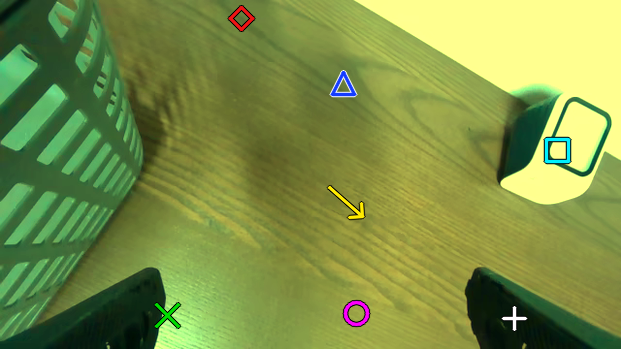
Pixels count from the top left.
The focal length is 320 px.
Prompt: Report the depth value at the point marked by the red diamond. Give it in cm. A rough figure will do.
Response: 38 cm

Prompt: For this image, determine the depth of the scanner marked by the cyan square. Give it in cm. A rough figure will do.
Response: 37 cm

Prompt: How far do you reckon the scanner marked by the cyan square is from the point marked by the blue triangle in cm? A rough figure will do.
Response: 27 cm

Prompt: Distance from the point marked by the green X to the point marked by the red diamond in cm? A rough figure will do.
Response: 34 cm

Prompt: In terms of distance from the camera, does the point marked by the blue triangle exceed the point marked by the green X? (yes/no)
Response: yes

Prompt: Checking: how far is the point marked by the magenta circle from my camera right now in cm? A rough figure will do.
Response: 33 cm

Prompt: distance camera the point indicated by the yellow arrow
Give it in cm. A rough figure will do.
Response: 36 cm

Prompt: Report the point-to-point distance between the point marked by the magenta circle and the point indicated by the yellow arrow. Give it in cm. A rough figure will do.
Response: 10 cm

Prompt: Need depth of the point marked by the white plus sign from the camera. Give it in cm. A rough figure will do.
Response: 7 cm

